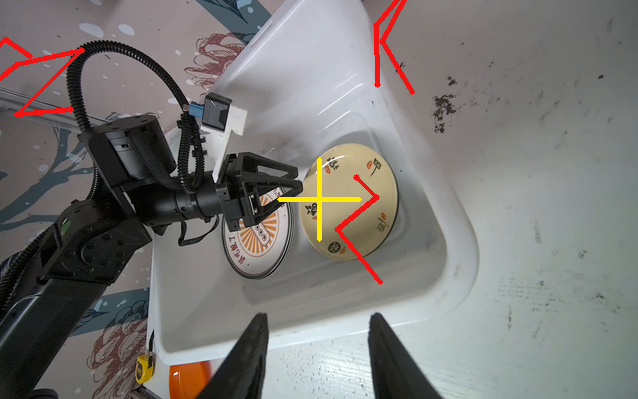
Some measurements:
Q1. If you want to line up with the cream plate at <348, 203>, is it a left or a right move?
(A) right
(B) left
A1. (A)

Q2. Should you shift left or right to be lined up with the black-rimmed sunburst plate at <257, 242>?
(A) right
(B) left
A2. (B)

